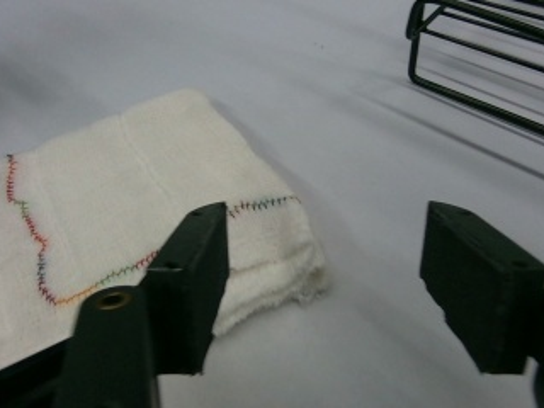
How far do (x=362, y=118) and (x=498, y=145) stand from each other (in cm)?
6.9

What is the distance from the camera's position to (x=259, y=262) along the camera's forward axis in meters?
0.150

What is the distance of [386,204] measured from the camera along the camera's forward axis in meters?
0.168

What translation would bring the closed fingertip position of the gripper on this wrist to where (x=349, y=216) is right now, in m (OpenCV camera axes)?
(0.020, -0.001, 0.057)

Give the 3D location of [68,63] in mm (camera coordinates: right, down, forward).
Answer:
(-148, -103, 279)

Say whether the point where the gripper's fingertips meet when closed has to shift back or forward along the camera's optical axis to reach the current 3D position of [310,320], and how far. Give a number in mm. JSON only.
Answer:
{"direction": "forward", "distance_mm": 35}

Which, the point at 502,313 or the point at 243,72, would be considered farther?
the point at 243,72

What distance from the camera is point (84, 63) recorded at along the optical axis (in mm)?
274

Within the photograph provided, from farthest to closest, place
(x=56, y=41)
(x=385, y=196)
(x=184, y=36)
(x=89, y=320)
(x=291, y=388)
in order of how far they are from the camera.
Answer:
(x=56, y=41) > (x=184, y=36) > (x=385, y=196) > (x=291, y=388) > (x=89, y=320)

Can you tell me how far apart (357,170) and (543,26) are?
0.522 ft

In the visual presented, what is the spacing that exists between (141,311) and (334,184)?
130mm

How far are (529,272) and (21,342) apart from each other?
185 mm

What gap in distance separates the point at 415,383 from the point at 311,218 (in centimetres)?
7.9

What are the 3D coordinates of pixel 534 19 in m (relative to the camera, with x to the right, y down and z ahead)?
(0.165, -0.116, 0.220)

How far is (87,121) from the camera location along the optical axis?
0.779ft

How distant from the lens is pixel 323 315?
14.6cm

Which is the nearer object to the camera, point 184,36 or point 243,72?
point 243,72

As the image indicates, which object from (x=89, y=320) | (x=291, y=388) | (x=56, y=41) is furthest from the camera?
(x=56, y=41)

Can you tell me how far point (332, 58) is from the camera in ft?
0.760

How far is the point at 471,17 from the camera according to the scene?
0.230 meters

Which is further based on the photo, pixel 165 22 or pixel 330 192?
pixel 165 22

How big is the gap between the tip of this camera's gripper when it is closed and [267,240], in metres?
0.044

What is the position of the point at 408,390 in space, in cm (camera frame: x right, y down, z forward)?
(4.8, 6.5, 12.7)

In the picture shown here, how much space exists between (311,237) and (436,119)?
103 millimetres

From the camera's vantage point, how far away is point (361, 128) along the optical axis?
0.196 metres

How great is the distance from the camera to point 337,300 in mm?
149

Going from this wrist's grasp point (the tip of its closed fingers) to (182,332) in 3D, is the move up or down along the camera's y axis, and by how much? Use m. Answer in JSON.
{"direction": "down", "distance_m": 0.018}
